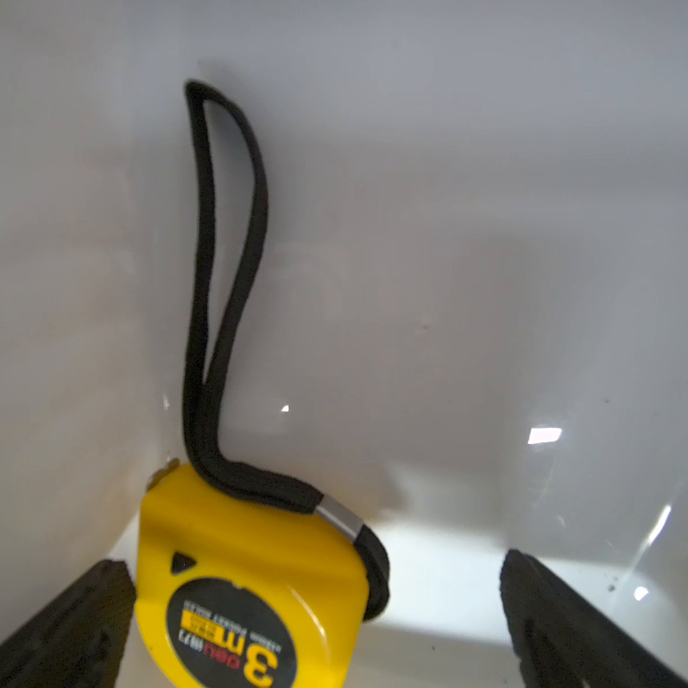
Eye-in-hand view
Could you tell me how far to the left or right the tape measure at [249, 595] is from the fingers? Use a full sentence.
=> Seen from the wrist camera, the tape measure at [249, 595] is offset from the fingertips by 0.6 inches to the left.
